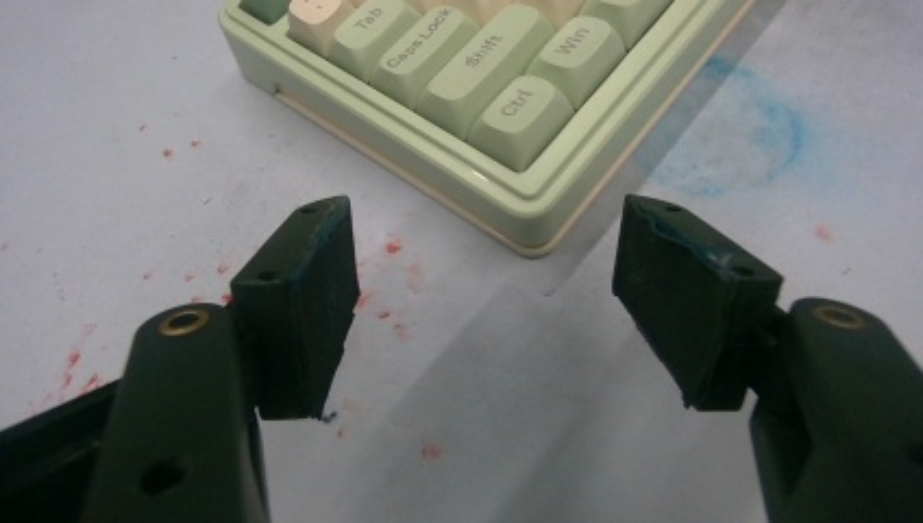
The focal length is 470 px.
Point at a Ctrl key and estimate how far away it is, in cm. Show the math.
Pixel: (521, 123)
Endpoints: (491, 155), (554, 85)
Size in the image = sqrt((554 - 491)^2 + (155 - 85)^2) = 94 px
Physical size ≈ 2.2 cm
Depth = focal length * physical size / size in the image = 470 * 2.2 / 94 = 11.0 cm
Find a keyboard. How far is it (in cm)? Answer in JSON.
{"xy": [501, 96], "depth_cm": 11.9}
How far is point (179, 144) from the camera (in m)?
0.184
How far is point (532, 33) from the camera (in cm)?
12.5
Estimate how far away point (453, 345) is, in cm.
12.4
